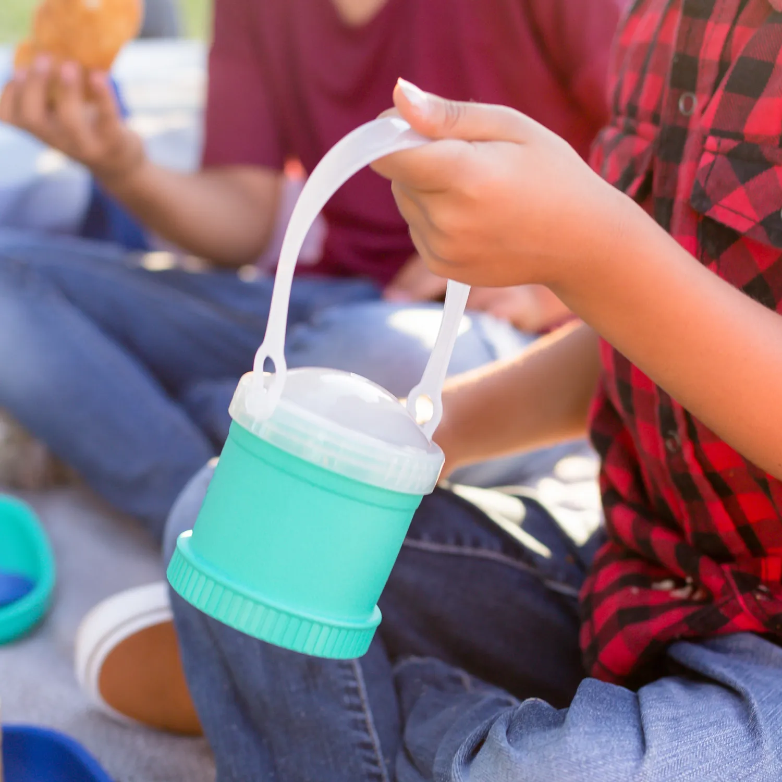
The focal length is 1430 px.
Operator: Depth comparison between the clear plastic lid and the white sneaker: which is farther?
Robot: white sneaker
Operator: Depth comparison between the spot at [447, 218] and the spot at [426, 69]: which is farther?
Robot: spot at [426, 69]
Operator: Depth comparison between the spot at [397, 339] and the teal snack container at [313, 470]: which is farther?
Robot: spot at [397, 339]
Operator: Depth comparison between the white plastic handle at [292, 245] and the spot at [127, 143]: which is farther?
Robot: spot at [127, 143]
Operator: The clear plastic lid at [344, 428] and the white plastic handle at [292, 245]: distance (mm)? Just the number.
Robot: 71
Operator: I need the actual distance from the teal snack container at [313, 470] to the white sneaker at [135, 661], not the on-screen one. In mm, please. Just the number.
Robot: 285
Operator: how far is it the spot at [127, 143] to the spot at [426, 69]
In mm, please. Just the number.
Robot: 240
